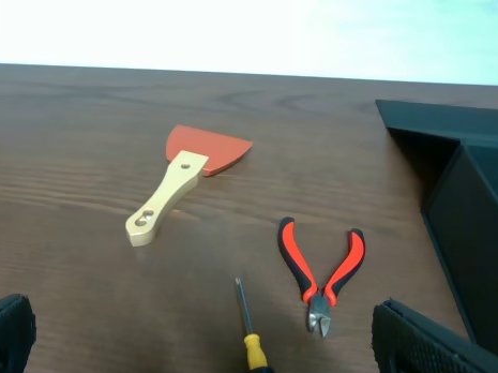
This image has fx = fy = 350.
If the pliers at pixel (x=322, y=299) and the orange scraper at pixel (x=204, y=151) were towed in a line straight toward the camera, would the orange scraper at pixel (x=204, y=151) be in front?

no

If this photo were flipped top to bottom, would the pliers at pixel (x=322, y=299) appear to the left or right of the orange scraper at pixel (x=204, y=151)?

right

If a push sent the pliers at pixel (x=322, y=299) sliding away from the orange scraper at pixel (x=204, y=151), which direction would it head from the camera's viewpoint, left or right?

right

